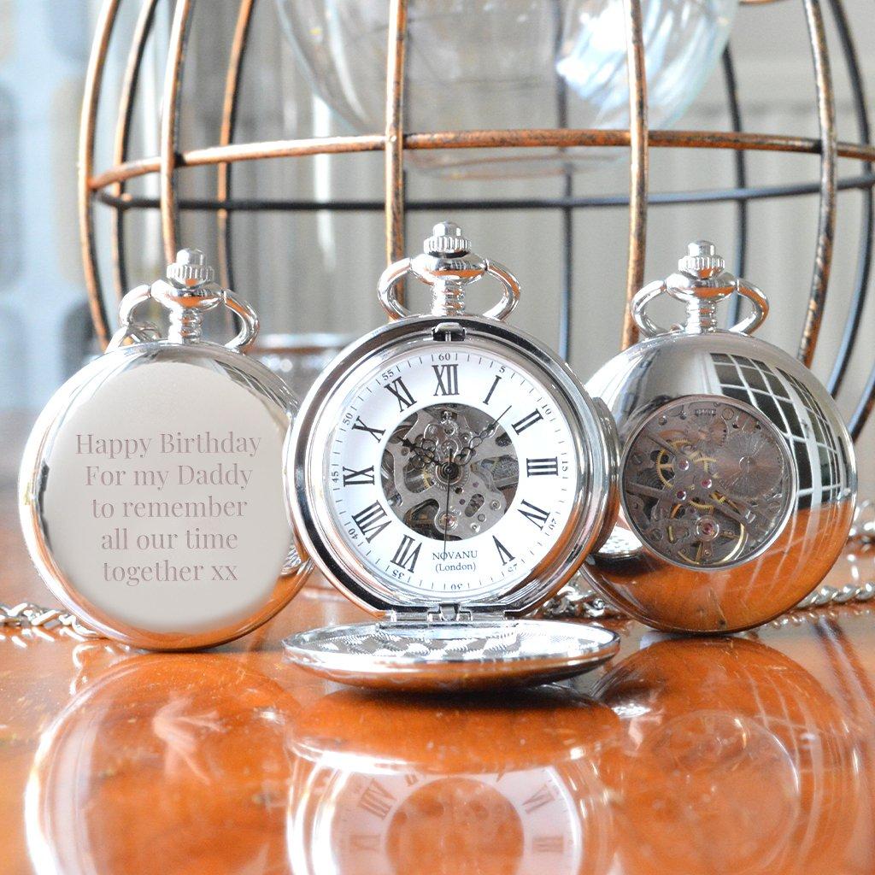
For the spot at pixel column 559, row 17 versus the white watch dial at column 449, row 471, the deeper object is the spot at pixel column 559, row 17.
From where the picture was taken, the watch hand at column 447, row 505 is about 28 centimeters away.
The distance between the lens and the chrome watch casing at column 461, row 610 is 28 centimeters.
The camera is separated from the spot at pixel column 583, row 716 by 26 centimeters.
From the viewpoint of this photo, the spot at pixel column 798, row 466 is 29 centimeters away.
